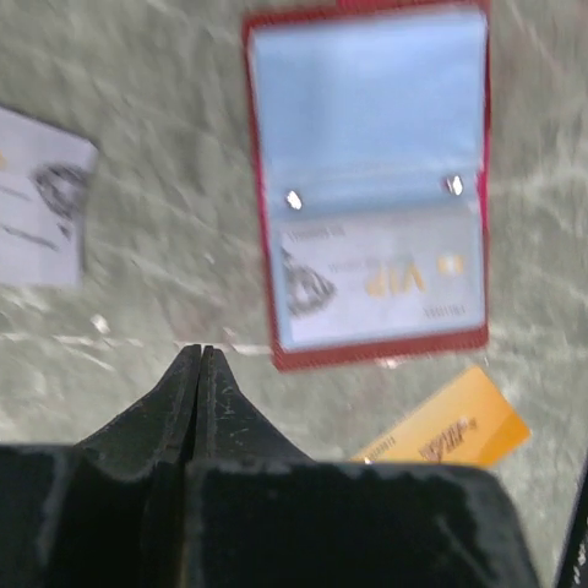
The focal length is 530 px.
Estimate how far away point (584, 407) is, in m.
0.27
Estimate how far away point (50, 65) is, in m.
0.22
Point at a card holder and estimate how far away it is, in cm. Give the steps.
Position in the image: (366, 74)
Edge pixels: (258, 192), (485, 173)
Size in the image = sqrt((485 - 258)**2 + (192 - 173)**2) = 228 px
Actual size ~ 10.1 cm
Distance from the camera = focal length * actual size / size in the image = 530 * 10.1 / 228 = 23.5 cm
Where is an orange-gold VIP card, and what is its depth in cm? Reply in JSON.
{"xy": [463, 429], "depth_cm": 27.1}
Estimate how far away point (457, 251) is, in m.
0.24
